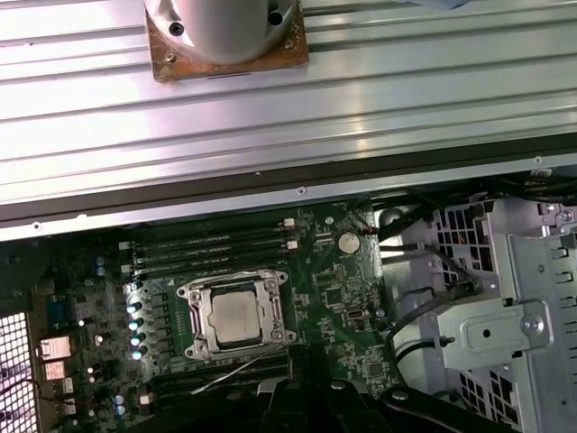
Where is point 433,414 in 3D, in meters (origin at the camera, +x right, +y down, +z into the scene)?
(0.041, 0.054, 0.098)

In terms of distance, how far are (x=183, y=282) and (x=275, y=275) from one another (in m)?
0.085

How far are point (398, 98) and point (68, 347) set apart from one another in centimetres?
39.2

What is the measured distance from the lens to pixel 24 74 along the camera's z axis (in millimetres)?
354

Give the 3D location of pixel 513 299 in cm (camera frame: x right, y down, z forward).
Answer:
(17.2, 6.1, 26.9)

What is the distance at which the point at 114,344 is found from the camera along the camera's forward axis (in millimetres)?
322

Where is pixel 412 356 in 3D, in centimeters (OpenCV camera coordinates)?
(12.4, 13.5, 35.2)

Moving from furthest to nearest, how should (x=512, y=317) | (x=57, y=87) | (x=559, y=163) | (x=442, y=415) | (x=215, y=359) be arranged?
1. (x=57, y=87)
2. (x=215, y=359)
3. (x=512, y=317)
4. (x=559, y=163)
5. (x=442, y=415)

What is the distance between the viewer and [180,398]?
0.321 meters

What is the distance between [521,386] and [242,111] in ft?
1.121

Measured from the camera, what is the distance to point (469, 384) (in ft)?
1.096

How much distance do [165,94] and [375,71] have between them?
0.221 meters

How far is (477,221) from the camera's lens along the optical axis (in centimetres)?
28.8

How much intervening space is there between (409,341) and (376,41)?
31.4 cm

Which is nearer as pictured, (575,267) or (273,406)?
(273,406)

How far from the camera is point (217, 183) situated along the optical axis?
0.616ft

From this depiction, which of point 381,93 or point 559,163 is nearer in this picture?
point 559,163

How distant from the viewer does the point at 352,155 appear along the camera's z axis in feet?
1.228

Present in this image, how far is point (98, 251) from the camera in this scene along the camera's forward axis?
326mm

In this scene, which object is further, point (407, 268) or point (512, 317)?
point (407, 268)

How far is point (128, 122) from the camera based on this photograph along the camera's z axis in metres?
0.360

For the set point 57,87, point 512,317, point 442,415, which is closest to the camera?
point 442,415

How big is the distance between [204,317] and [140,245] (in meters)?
0.087
